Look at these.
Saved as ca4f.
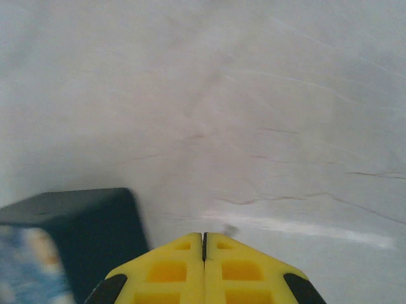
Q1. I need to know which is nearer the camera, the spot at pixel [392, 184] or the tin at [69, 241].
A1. Pretty sure it's the spot at pixel [392, 184].

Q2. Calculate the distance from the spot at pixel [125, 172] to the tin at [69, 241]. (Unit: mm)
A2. They're about 72 mm apart.

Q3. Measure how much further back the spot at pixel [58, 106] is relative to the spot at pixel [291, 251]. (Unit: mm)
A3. My estimate is 86 mm.

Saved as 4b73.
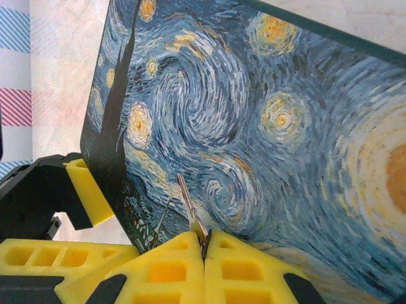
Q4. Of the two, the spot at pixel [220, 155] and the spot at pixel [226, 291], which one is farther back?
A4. It would be the spot at pixel [220, 155].

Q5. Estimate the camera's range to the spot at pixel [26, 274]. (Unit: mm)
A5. The spot at pixel [26, 274] sits about 103 mm away.

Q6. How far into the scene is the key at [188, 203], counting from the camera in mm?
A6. Somewhere near 103 mm.

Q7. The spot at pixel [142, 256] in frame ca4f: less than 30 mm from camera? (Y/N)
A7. N.

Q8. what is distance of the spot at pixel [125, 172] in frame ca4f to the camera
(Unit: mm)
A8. Looks like 216 mm.

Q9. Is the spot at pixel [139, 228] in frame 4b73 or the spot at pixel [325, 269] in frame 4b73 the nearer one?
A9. Pretty sure it's the spot at pixel [325, 269] in frame 4b73.

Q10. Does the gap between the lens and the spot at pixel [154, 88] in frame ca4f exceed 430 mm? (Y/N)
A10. N.

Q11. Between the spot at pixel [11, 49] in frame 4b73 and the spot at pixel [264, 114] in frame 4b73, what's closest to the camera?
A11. the spot at pixel [264, 114] in frame 4b73

